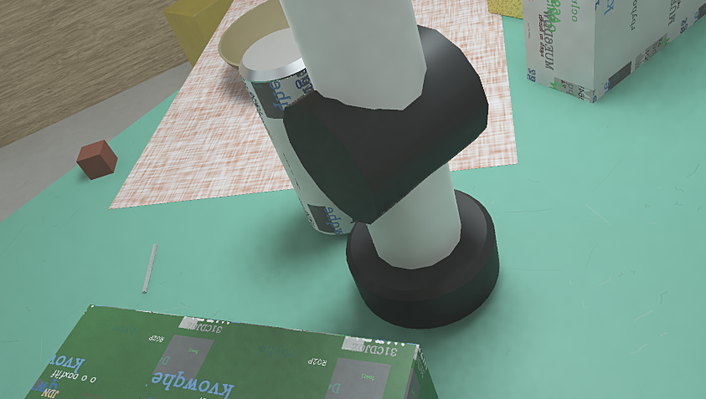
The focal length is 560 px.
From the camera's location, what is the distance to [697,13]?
44.4 centimetres

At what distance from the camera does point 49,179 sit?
7.932ft

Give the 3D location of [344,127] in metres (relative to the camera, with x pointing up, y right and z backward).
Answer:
(0.029, -0.003, -0.228)

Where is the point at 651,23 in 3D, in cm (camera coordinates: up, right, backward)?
(12.9, 21.9, -41.1)

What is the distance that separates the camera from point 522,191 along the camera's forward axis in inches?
14.61

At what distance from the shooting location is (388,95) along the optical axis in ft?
0.756

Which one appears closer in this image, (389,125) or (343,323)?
(389,125)

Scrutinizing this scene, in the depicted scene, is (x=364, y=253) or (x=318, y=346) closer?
(x=318, y=346)

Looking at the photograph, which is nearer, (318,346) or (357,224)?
(318,346)

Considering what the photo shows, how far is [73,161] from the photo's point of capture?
2.472 metres

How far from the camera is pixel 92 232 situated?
18.40 inches

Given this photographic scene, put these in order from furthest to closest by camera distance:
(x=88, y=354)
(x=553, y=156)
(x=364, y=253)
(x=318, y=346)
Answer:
(x=553, y=156) → (x=364, y=253) → (x=88, y=354) → (x=318, y=346)

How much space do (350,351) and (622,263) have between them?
0.184 metres

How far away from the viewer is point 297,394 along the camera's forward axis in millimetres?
202

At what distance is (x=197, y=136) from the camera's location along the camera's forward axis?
1.742ft

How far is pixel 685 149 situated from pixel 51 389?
1.240ft

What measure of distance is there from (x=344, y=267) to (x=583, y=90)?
0.722 ft

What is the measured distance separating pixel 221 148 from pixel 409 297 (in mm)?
275

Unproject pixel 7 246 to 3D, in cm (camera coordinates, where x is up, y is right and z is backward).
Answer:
(-4.1, -30.1, -48.7)

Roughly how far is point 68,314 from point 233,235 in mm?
130

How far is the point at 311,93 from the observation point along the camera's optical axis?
9.61 inches

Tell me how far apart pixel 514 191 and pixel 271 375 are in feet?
0.738

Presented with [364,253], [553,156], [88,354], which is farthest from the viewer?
[553,156]
